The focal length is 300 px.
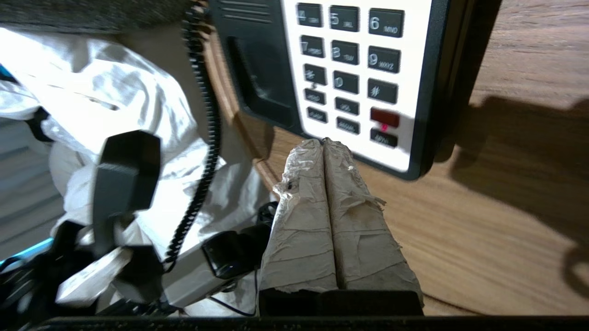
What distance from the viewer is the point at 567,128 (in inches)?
5.02

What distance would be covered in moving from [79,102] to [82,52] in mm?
143

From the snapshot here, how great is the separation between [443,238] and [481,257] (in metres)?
0.024

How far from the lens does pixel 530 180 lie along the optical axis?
146 millimetres

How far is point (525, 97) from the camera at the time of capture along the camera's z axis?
0.437ft

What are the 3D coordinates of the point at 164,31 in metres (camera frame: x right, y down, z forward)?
(-0.224, -0.237, 0.516)

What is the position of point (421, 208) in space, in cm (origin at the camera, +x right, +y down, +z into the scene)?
(8.7, 2.9, 20.0)

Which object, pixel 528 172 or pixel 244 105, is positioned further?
pixel 244 105

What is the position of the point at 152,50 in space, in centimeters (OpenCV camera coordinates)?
(-23.7, -19.5, 49.8)

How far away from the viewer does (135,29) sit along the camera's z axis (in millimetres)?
474

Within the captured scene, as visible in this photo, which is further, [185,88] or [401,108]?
[185,88]

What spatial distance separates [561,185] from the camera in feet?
0.450

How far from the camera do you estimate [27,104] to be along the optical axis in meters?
1.145

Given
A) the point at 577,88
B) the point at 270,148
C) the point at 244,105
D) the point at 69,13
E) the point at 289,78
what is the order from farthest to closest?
the point at 69,13, the point at 270,148, the point at 244,105, the point at 289,78, the point at 577,88

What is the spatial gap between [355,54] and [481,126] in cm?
7.6

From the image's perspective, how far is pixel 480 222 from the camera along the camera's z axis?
6.82 inches

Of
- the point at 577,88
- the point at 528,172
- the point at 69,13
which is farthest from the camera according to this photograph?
the point at 69,13

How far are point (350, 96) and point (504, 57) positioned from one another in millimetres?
71

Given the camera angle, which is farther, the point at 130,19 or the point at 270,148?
the point at 130,19

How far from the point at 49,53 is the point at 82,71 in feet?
0.148

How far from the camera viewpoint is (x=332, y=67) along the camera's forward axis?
6.08 inches

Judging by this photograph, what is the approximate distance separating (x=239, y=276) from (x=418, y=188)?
0.408m

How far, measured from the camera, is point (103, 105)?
540 mm
